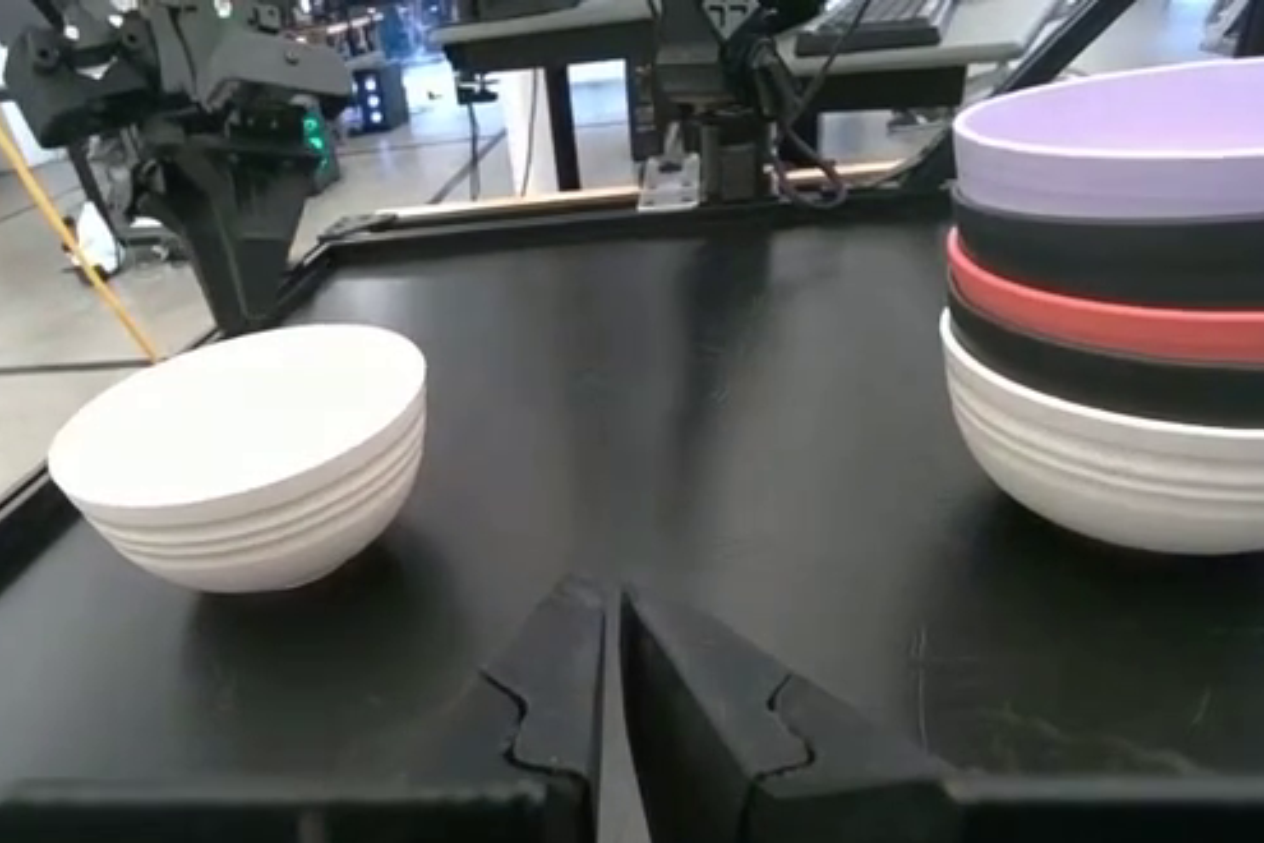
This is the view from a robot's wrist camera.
Teleop here, how wide is the single white bowl near (243, 448) so I can set the jaws? No need to be exact.
0.14 meters.
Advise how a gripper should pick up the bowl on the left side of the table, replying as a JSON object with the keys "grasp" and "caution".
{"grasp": "Open the jaws, lower one inside the bowl and one outside, and pinch the rim from above.", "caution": "Close gently and lift straight up so the bowl doesn't tip or slip."}
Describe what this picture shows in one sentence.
A robot gripper's dark jaws point over a black tabletop with a white bowl on the left and a stack of white, black, red and purple bowls on the right, with another robot arm and workshop equipment behind.
Can you tell how far the single white bowl near (243, 448) is from the camera? No need to be exact.
0.40 meters.
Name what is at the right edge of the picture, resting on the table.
It is a stack of bowls in different colours.
